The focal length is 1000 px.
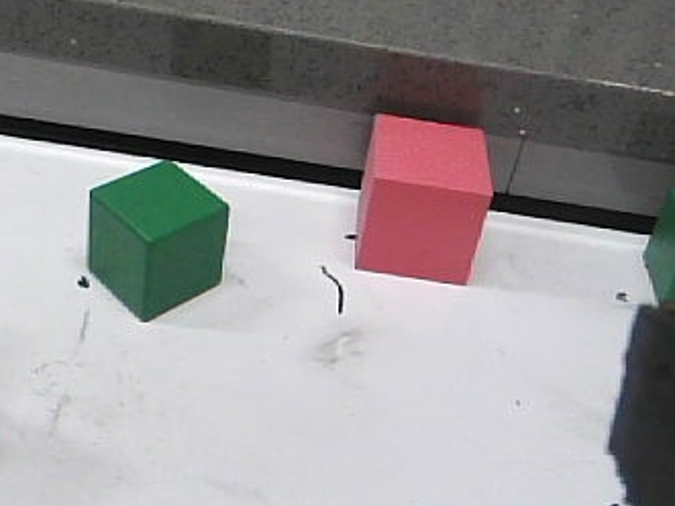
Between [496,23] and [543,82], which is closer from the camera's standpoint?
[543,82]

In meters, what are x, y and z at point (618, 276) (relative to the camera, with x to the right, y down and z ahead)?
(0.152, 0.012, 0.554)

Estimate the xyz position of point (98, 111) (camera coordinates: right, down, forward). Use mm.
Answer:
(-136, -80, 560)

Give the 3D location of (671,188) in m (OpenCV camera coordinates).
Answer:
(0.186, -0.036, 0.564)

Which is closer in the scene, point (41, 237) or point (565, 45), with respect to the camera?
point (41, 237)

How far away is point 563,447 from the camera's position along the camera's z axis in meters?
0.456

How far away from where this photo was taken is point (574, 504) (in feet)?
1.424

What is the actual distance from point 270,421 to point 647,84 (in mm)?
265

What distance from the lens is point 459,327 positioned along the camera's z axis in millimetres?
504

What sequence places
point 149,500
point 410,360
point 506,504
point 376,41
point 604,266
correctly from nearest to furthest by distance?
point 149,500
point 506,504
point 410,360
point 376,41
point 604,266

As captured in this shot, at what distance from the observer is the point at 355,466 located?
43.0cm

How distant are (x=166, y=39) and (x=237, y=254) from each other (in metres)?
0.121

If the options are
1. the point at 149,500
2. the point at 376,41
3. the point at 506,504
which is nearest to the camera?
the point at 149,500

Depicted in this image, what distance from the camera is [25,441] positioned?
413 millimetres

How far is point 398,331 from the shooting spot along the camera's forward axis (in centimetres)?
49.4

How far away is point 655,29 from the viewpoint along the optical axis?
583 millimetres

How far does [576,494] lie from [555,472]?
0.041 feet

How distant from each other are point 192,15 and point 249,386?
0.197 m

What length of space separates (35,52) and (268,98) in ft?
0.426

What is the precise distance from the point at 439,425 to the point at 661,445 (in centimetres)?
35.9

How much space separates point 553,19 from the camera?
57.5 cm

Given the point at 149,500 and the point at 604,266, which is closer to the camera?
the point at 149,500

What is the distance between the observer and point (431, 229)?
50.3cm
